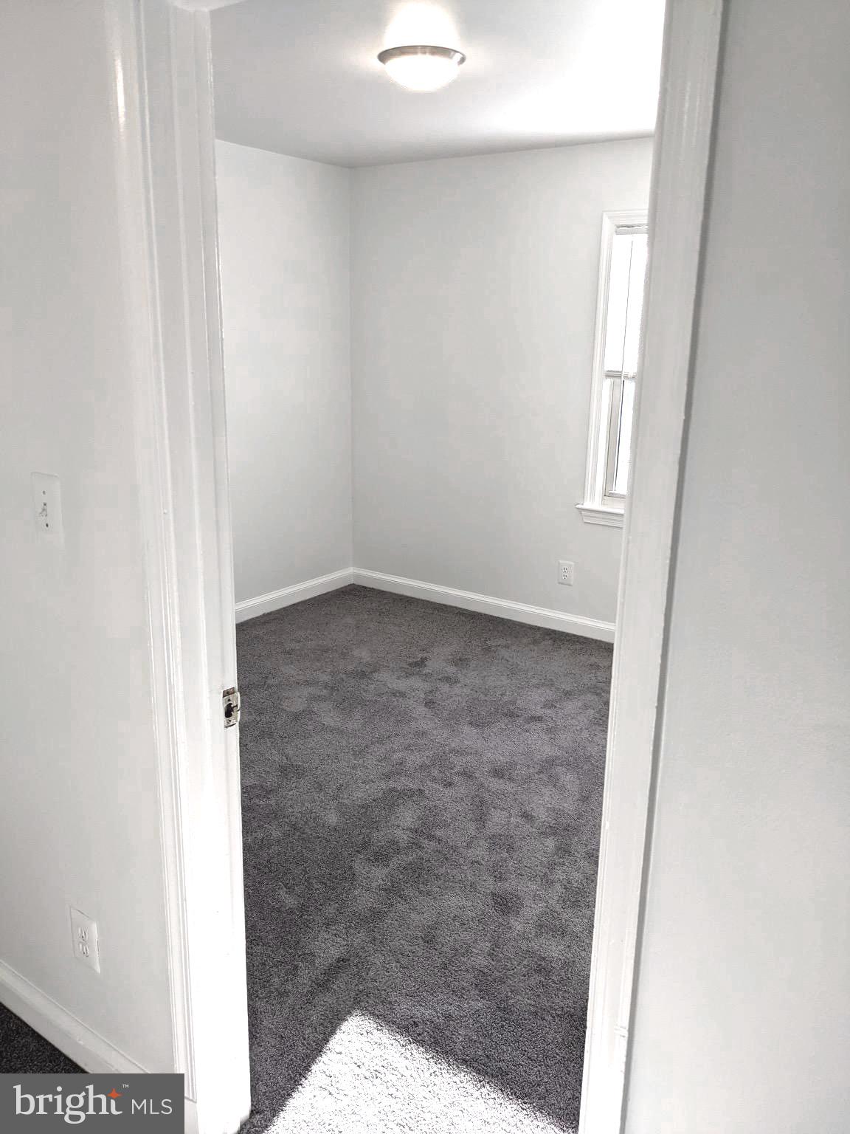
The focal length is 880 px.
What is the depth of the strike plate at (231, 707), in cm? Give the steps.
Edge pixels: (231, 687), (231, 727)
Real span ≈ 7.2 cm
Span in pixels = 727 − 687 = 40 px
Depth = focal length × real span / span in pixels = 880 × 7.2 / 40 = 158.4 cm
